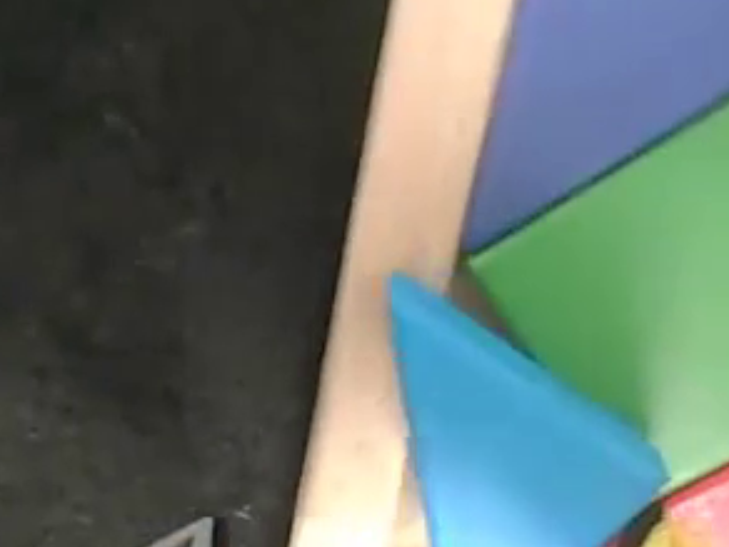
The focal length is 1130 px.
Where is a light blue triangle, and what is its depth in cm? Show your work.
Pixel: (513, 458)
Opposite edges: (421, 481), (641, 435)
Apparent size = √((641 − 421)² + (481 − 435)²) = 225 px
Physical size ≈ 2.4 cm
Distance from the camera = focal length × physical size / apparent size = 1130 × 2.4 / 225 = 12.1 cm
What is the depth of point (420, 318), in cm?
11.4
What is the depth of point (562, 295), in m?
0.119
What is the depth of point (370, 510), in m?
0.132
